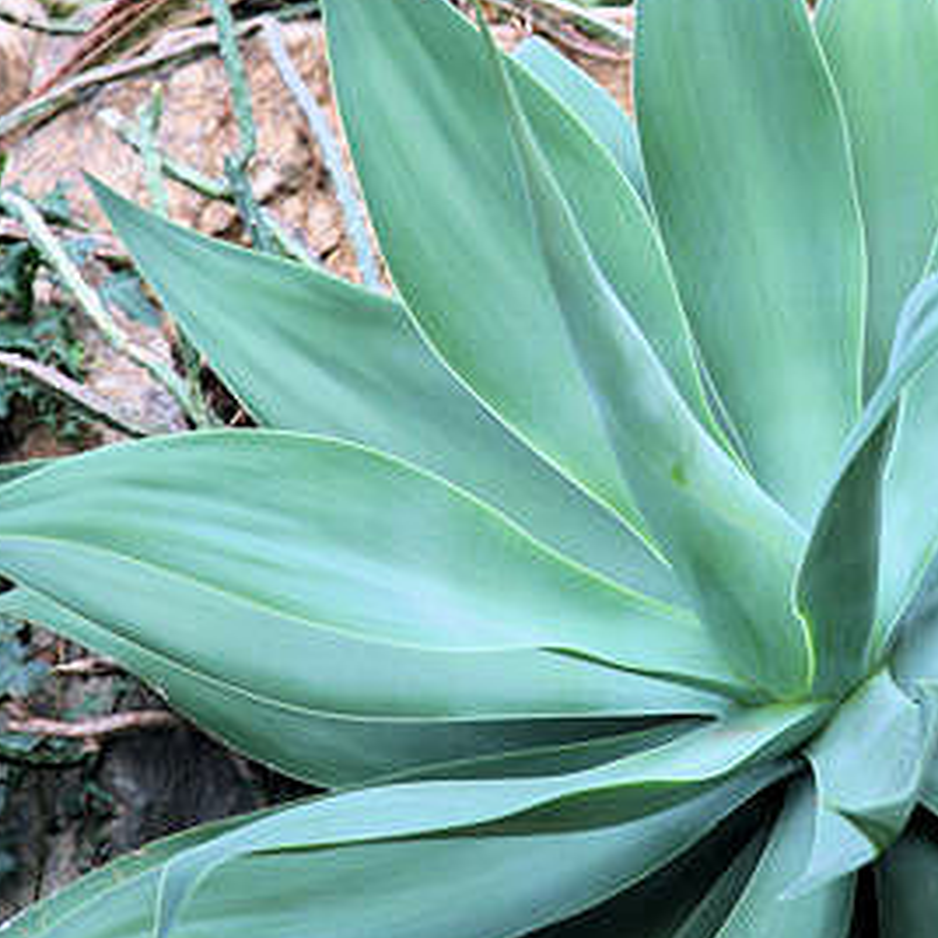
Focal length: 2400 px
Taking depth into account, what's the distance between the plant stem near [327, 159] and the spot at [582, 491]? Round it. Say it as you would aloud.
Fifty-one centimetres

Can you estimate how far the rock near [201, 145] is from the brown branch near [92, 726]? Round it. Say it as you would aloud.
Fifty-four centimetres

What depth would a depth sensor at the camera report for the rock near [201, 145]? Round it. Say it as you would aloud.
One hundred ninety-two centimetres

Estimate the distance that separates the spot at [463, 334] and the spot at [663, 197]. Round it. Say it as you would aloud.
Fourteen centimetres

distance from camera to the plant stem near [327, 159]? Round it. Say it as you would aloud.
One hundred eighty-one centimetres

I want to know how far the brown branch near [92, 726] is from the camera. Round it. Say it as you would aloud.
One hundred fifty-seven centimetres

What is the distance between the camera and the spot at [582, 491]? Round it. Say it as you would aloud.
One hundred forty-two centimetres

